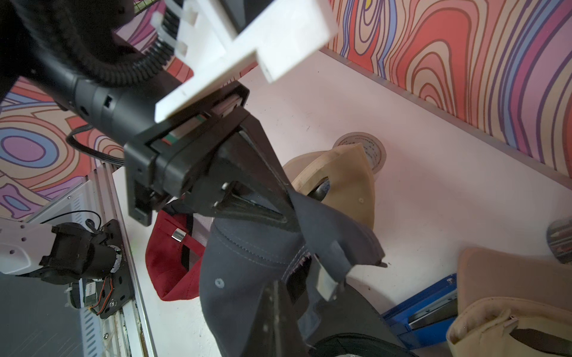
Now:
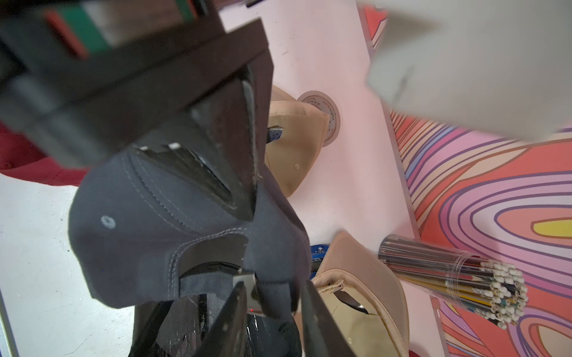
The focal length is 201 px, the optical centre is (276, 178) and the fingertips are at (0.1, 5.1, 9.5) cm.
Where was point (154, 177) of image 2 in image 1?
[232, 231]
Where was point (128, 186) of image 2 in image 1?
[221, 246]
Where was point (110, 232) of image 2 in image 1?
[224, 292]
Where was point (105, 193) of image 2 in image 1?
[211, 260]
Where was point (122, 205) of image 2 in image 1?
[223, 263]
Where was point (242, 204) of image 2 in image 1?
[287, 212]
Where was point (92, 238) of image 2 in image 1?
[216, 307]
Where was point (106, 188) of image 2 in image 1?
[211, 257]
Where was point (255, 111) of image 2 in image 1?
[256, 144]
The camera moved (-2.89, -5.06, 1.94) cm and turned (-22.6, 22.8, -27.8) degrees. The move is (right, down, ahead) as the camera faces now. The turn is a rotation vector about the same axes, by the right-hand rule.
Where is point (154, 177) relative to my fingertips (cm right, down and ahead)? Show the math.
Same point in image 1: (232, 231)
Lens distortion: small, but non-square pixels can throw off triangulation
Depth ≈ 11.1 cm
Right of the camera = (x - centre x) × depth / focal length = (154 - 276) × 11.1 / 201 = -6.7 cm
Down from the camera = (y - centre y) × depth / focal length = (177 - 178) × 11.1 / 201 = -0.1 cm
From the fingertips = (right, down, depth) - fingertips = (-6.7, -0.1, 11.1) - (0.1, 5.1, 9.5) = (-6.8, -5.2, 1.6) cm
Between the fingers? no
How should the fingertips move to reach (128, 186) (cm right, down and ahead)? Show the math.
Same point in image 1: (221, 246)
Lens distortion: small
With the camera's turn undone = (221, 246) rotated by (22.6, -22.8, 27.8) degrees = (111, 110)
Shift in y = 110 - 186 = -76 px
Pixels from centre = 110 - 178 = -68 px
Depth = (focal length × move down - pixels from centre × move ahead) / shift = (201 × (-5.06) - (-68) × 1.94) / (-76) = (-1017.06 - (-131.92)) / (-76) = -885.14 / (-76) = 11.6 cm
Right of the camera = (x - centre x) × depth / focal length = (128 - 276) × 11.6 / 201 = -8.5 cm
Down from the camera = (y - centre y) × depth / focal length = (186 - 178) × 11.6 / 201 = 0.5 cm
From the fingertips = (right, down, depth) - fingertips = (-8.5, 0.5, 11.6) - (0.1, 5.1, 9.5) = (-8.6, -4.6, 2.1) cm
Between the fingers? no
